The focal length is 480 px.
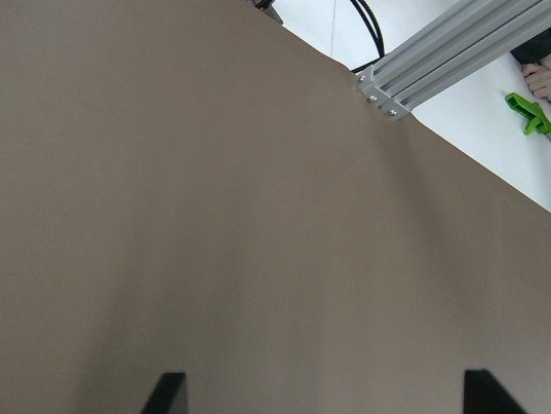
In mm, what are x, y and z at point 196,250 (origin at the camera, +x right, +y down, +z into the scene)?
(-55, 30, 335)

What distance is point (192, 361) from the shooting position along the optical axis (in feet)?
0.982

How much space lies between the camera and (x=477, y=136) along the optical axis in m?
0.832

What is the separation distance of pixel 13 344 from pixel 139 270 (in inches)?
3.17

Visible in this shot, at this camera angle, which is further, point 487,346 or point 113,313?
point 487,346

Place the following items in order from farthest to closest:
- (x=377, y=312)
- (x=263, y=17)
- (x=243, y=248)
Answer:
(x=263, y=17) > (x=377, y=312) > (x=243, y=248)

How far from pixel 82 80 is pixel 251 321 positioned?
0.205 meters

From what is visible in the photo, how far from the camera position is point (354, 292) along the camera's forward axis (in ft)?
1.353

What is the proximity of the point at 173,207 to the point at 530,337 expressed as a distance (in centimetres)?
47.3

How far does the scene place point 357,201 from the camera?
1.521ft

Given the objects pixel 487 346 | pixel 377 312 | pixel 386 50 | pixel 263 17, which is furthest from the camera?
pixel 386 50

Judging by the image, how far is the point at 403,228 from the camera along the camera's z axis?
19.32 inches

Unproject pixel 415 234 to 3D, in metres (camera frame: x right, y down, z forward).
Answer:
(0.147, 0.029, 0.499)

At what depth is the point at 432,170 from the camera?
56.4cm

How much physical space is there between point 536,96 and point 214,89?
98.5cm

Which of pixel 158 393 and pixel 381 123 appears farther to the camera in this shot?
pixel 381 123

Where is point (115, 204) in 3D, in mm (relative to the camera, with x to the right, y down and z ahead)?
(-104, -1, 313)

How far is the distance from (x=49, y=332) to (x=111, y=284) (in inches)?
1.71

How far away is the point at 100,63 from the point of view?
0.349m

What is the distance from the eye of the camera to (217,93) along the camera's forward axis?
1.331 feet

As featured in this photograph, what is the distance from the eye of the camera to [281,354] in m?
0.343

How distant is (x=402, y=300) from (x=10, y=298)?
326 millimetres
